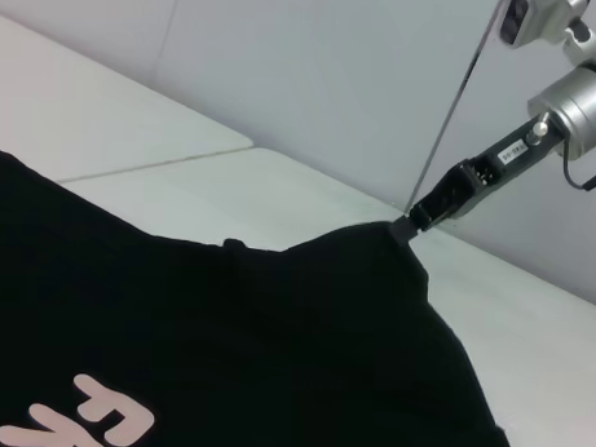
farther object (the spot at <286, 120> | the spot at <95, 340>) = spot at <286, 120>
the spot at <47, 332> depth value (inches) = 16.4
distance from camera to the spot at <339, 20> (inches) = 35.3
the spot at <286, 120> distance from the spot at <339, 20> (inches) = 5.3
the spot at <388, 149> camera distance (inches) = 35.7
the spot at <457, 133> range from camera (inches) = 34.5
